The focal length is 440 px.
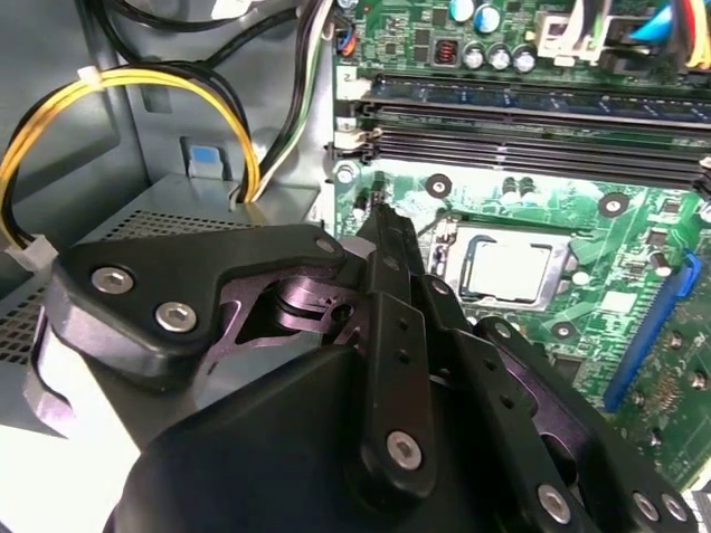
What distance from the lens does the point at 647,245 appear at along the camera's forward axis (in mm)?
197

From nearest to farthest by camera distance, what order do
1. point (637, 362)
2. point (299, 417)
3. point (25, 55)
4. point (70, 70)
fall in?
point (299, 417) < point (25, 55) < point (70, 70) < point (637, 362)

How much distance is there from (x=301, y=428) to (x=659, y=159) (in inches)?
6.96

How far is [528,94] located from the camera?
0.515 ft

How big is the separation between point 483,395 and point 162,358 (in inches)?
2.25

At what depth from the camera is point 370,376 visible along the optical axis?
0.248 feet

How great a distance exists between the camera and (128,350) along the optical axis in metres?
0.07

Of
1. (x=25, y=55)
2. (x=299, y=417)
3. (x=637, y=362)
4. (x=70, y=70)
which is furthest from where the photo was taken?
(x=637, y=362)

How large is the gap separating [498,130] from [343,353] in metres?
0.13

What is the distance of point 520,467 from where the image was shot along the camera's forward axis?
69 mm

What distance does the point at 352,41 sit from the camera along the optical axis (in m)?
0.16

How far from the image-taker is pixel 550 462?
74mm

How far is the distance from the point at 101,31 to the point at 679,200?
26.4cm

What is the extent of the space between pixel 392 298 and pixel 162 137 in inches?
7.16

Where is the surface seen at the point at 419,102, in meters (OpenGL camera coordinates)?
(0.022, 0.057, -0.153)

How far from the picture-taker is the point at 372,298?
0.10m

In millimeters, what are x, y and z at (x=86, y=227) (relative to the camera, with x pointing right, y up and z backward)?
(-129, 19, -210)

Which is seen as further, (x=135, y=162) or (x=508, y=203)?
(x=135, y=162)

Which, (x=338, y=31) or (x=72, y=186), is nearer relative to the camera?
(x=338, y=31)

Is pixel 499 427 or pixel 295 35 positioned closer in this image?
pixel 499 427

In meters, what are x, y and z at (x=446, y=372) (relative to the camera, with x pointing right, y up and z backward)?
(0.020, -0.024, -0.098)

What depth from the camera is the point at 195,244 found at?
9.0 cm

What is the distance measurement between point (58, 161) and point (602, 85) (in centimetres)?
21.9
